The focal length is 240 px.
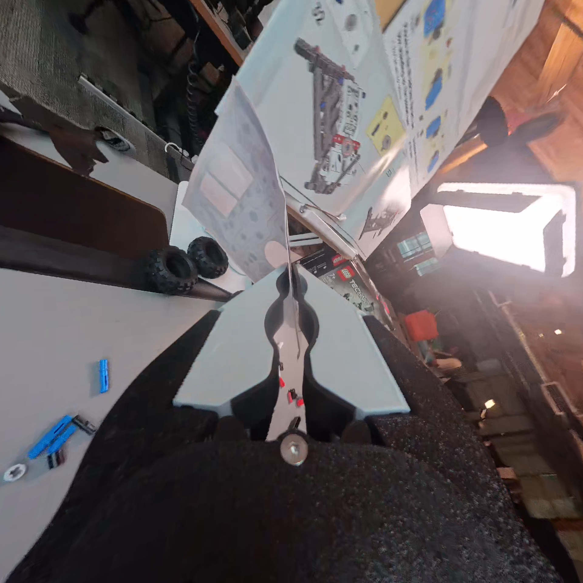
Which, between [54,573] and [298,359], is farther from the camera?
[298,359]

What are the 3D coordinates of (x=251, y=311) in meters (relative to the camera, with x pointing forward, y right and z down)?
(0.097, -0.016, 0.008)

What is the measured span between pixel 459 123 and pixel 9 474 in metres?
0.588

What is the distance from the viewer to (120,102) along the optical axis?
1.283m

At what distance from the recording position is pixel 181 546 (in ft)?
0.130

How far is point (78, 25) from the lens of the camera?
1.262 meters

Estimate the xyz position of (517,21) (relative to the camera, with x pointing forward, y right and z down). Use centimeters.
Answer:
(32.4, 30.0, -35.8)

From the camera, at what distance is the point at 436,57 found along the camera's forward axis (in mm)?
241

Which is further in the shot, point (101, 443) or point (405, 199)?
point (405, 199)

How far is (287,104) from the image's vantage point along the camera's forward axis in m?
0.176

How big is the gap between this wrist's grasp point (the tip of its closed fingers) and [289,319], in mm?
298

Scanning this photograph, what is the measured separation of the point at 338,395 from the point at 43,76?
1.669 meters

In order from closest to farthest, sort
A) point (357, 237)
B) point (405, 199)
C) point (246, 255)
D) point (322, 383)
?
point (322, 383) < point (246, 255) < point (357, 237) < point (405, 199)

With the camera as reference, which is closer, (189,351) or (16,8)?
(189,351)

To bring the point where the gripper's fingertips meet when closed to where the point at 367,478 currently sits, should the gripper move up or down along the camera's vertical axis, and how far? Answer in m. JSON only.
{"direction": "down", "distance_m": 0.051}

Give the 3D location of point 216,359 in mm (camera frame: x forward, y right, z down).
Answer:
(77, -23, 21)

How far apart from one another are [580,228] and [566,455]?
243.11 inches

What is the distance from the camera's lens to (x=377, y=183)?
0.310 metres

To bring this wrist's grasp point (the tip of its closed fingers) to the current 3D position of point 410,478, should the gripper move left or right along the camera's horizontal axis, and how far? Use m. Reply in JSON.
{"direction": "right", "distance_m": 0.023}

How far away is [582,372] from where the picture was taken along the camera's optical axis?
4273 mm

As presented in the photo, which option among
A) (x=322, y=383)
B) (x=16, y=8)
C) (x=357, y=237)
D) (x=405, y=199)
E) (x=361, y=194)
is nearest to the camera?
(x=322, y=383)

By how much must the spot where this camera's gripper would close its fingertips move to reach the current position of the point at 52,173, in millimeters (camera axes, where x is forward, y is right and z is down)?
(64, -211, -90)

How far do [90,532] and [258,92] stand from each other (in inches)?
8.24

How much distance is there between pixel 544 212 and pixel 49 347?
66.9 centimetres

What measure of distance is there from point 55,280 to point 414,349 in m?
3.170

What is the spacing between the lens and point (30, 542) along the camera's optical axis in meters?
0.131

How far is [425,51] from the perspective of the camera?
22.6 centimetres
